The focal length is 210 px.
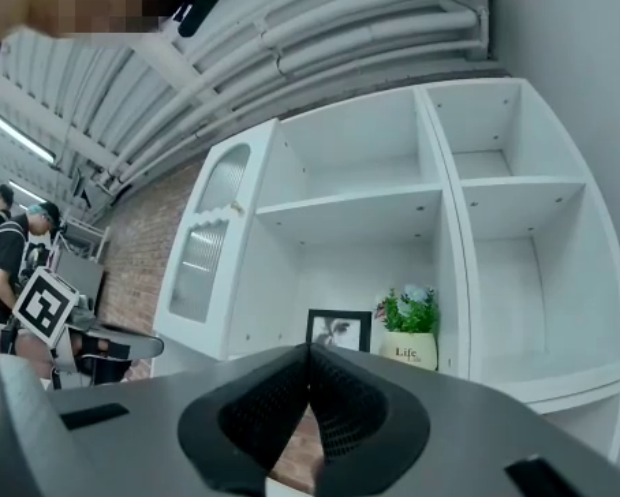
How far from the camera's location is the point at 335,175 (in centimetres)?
70.9

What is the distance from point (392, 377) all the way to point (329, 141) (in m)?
0.670

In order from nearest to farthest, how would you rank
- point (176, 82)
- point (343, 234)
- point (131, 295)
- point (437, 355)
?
point (437, 355)
point (343, 234)
point (176, 82)
point (131, 295)

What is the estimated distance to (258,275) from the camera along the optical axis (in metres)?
0.471

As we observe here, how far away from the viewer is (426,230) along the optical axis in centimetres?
43.6

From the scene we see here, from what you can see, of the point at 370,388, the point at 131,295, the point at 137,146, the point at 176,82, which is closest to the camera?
the point at 370,388

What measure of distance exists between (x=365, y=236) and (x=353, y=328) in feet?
0.790

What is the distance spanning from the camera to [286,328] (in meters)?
0.555

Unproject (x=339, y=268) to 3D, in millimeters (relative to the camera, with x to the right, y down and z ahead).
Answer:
(84, 57, 584)

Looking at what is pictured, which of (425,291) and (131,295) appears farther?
(131,295)

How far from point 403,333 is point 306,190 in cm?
55.0

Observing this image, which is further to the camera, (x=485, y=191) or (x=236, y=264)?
(x=236, y=264)

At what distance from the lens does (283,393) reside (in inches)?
3.01

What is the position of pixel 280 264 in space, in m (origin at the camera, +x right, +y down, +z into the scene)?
(-0.078, 0.042, 0.545)

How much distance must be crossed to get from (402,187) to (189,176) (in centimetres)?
167.9

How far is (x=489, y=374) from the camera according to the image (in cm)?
34.1

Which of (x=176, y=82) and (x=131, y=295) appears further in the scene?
(x=131, y=295)

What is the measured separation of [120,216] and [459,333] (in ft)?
11.519

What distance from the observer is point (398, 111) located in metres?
0.472

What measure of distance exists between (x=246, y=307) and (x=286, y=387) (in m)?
0.377

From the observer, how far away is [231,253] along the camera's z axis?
43.1cm

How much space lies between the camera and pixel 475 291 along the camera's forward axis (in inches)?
9.19

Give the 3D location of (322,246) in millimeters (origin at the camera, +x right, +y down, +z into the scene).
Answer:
(39, -6, 615)
